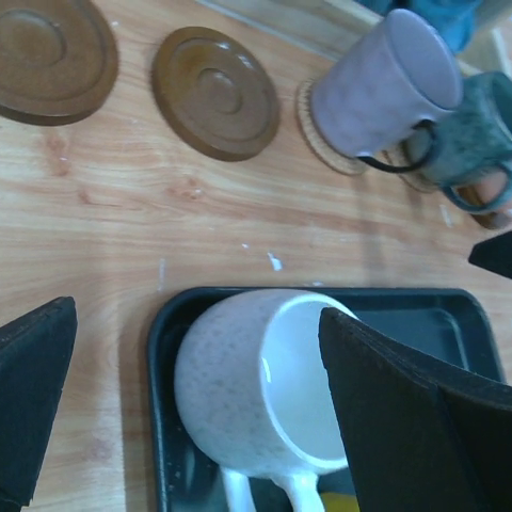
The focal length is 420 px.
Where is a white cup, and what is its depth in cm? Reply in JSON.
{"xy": [251, 379], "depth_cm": 17.4}
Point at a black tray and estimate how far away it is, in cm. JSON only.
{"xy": [441, 322], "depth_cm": 38.8}
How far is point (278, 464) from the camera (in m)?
0.177
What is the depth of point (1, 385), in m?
0.093
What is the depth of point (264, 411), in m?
0.169
